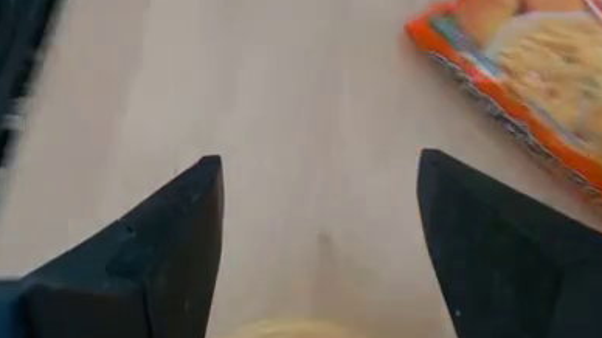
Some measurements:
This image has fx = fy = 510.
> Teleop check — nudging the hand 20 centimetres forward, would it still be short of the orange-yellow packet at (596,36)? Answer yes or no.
No.
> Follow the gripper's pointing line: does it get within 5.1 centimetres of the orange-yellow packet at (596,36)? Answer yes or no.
No.
